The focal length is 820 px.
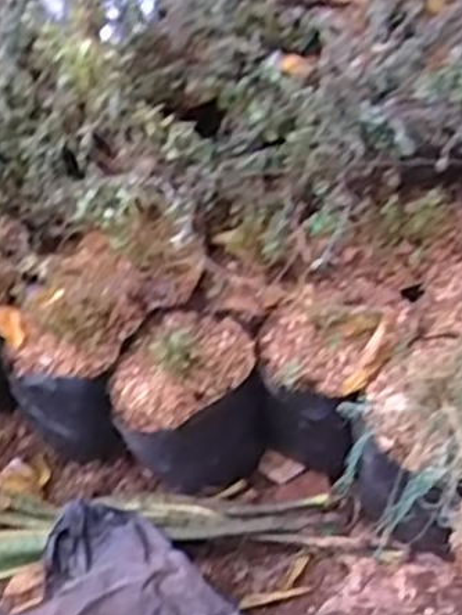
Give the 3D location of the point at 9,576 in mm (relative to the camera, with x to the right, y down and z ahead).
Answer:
(-243, 294, 865)

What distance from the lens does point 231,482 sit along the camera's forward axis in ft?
2.957

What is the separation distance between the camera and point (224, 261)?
3.013 feet

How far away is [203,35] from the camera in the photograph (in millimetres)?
1026

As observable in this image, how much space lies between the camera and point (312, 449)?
33.21 inches

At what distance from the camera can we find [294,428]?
831mm

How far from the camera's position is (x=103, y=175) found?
94.8 centimetres

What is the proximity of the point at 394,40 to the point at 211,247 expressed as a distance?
303 millimetres

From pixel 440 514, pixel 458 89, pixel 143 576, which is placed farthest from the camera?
pixel 458 89

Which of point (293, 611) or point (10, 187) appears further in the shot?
point (10, 187)

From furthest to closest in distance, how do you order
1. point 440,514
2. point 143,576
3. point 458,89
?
point 458,89, point 143,576, point 440,514

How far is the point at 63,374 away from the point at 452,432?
399mm

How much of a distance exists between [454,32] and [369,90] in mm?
114

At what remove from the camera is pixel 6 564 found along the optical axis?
872mm

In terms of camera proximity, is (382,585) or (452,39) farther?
(452,39)

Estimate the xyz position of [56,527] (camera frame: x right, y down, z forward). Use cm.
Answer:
(-18.6, 23.3, 84.8)

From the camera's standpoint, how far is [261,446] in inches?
34.71

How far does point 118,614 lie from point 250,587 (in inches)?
5.61

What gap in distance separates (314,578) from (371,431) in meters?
0.198

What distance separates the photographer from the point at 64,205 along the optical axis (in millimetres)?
939

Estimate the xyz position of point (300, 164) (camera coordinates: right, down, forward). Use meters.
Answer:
(0.074, -0.152, 0.910)

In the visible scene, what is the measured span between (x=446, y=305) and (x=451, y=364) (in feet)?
0.487
